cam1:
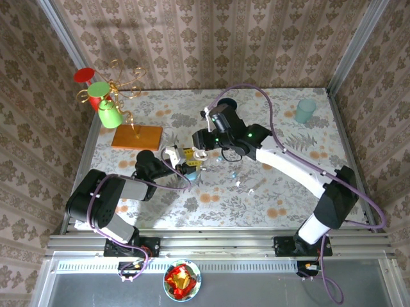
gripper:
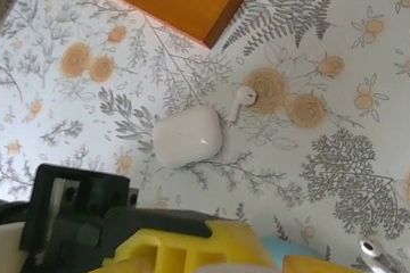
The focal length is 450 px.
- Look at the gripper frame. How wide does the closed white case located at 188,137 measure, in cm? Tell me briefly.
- The real-world width of the closed white case located at 188,137 is close to 5.9 centimetres.
